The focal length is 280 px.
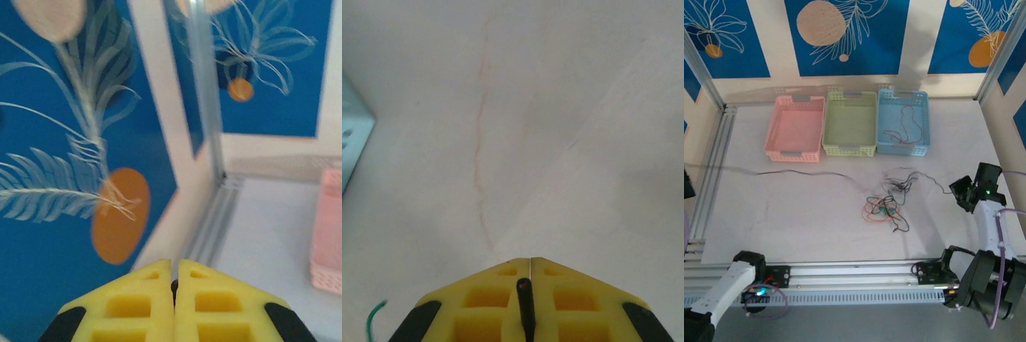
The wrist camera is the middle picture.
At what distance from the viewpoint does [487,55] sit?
179 millimetres

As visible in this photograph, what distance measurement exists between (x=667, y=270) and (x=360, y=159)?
0.266m

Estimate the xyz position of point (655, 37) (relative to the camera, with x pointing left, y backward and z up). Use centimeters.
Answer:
(-6.7, -12.7, 6.3)

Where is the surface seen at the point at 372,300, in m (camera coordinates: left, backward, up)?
(0.144, -0.292, -0.133)

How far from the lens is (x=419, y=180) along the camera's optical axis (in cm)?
22.9

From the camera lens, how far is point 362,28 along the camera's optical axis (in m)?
0.246

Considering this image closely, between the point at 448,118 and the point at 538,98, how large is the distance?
7.4cm

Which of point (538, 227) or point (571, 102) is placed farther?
point (538, 227)

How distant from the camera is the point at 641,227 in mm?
140

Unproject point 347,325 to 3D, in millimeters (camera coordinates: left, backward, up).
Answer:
(189, -327, -177)

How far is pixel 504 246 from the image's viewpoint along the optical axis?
0.191 m

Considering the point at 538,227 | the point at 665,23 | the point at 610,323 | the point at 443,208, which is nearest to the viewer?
the point at 610,323

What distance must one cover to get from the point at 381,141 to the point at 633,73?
0.695 feet

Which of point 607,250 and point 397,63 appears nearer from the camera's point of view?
point 607,250

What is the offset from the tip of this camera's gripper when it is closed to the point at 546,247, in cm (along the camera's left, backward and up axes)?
(-1.5, -7.9, -1.4)

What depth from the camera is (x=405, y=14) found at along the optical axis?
0.215m

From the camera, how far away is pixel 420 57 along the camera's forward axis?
21.2 cm

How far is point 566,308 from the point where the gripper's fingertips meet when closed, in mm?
23

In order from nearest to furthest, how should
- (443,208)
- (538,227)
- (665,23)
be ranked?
(665,23), (538,227), (443,208)

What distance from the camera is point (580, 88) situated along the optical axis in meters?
0.149

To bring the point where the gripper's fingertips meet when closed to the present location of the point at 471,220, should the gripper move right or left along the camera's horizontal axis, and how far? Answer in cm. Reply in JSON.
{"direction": "left", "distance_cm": 3.6}

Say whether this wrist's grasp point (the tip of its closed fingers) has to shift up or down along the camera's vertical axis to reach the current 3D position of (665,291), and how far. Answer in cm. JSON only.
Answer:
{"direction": "down", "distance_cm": 2.7}

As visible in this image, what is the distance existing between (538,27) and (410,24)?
0.368 ft

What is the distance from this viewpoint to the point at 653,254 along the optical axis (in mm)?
139

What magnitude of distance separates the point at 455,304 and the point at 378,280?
259 mm

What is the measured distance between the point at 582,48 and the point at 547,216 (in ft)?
0.316

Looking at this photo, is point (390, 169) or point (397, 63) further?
point (390, 169)
